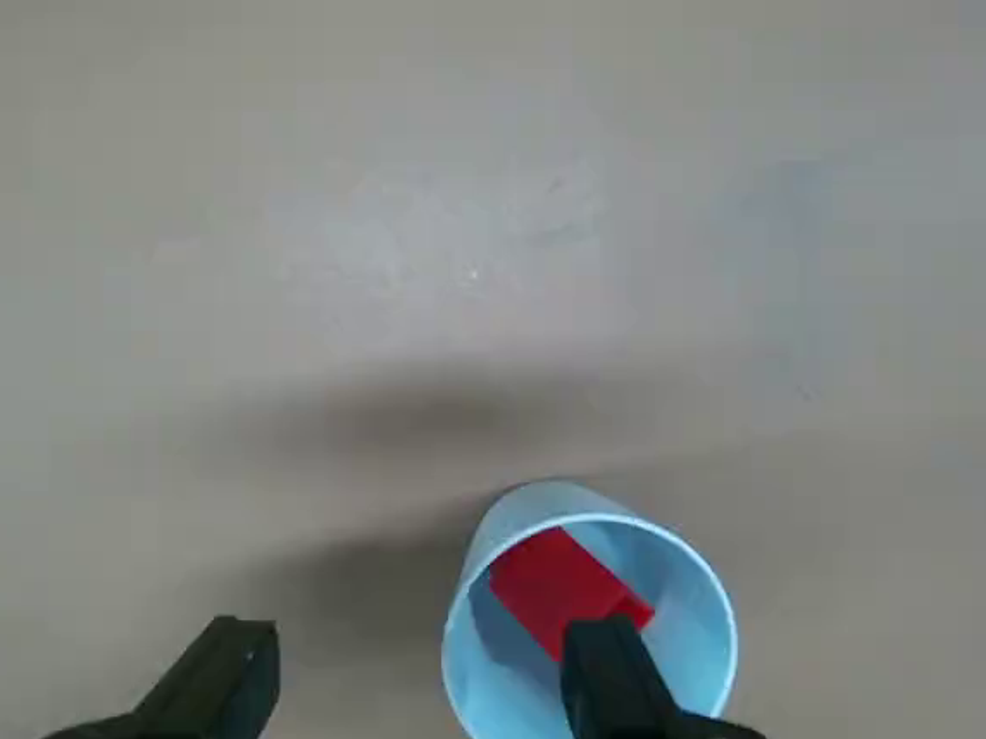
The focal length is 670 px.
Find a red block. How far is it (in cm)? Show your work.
Pixel: (549, 581)
Endpoints: (531, 631), (598, 564)
Span in the image = sqrt((598 - 531)^2 + (631 - 564)^2) = 95 px
Actual span: about 2.9 cm
Depth = focal length * actual span / span in the image = 670 * 2.9 / 95 = 20.5 cm
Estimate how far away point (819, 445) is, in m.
0.25
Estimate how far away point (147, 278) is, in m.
0.23
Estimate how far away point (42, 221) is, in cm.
22.9
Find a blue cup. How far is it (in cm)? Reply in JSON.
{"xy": [499, 672], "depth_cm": 20.7}
